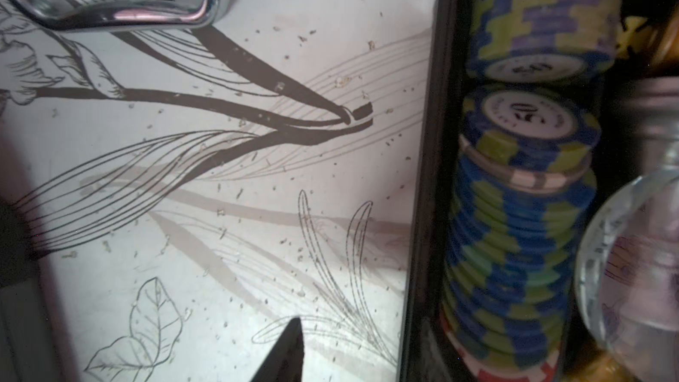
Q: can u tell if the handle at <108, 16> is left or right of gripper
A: My answer: left.
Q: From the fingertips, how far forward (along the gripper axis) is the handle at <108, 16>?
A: Close to 8.4 cm.
